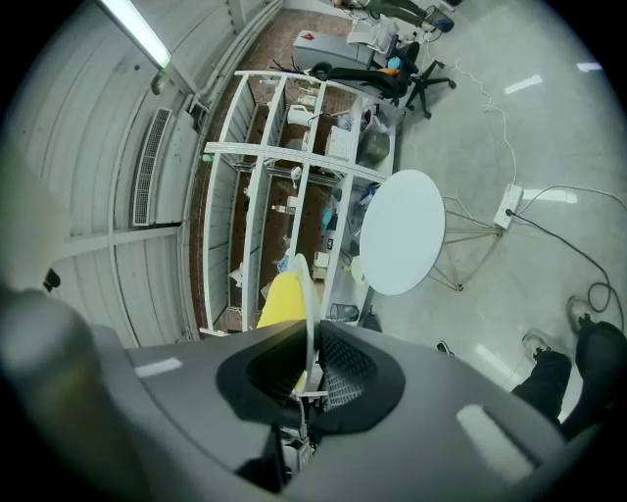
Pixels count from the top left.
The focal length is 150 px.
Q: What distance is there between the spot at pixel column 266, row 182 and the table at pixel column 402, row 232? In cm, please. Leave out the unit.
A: 155.9
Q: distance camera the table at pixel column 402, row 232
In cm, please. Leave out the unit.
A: 47.7
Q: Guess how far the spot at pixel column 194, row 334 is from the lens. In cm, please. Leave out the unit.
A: 188.0
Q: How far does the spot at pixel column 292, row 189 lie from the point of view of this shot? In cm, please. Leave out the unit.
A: 181.6
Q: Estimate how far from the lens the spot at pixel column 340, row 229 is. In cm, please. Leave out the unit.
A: 137.1
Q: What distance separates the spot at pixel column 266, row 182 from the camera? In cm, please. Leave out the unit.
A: 157.5
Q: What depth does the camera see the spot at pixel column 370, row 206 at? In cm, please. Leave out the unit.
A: 71.2
